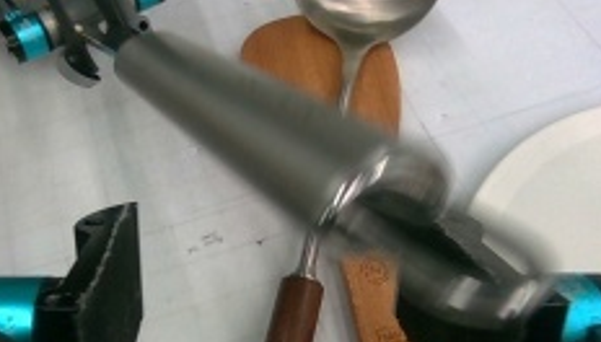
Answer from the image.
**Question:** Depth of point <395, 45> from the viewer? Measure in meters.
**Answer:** Point <395, 45> sits about 0.306 metres away.

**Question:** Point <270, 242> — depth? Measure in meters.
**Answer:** I'd estimate 0.242 metres.

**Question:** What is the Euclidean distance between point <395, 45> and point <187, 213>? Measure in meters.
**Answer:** That's roughly 0.140 metres.

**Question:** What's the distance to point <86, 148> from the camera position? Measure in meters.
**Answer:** The camera is 0.266 metres from point <86, 148>.

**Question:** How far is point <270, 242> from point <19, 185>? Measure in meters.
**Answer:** 0.124 metres

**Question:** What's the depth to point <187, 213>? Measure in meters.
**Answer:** Point <187, 213> sits about 0.248 metres away.

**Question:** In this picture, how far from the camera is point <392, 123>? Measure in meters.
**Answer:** Roughly 0.271 metres.

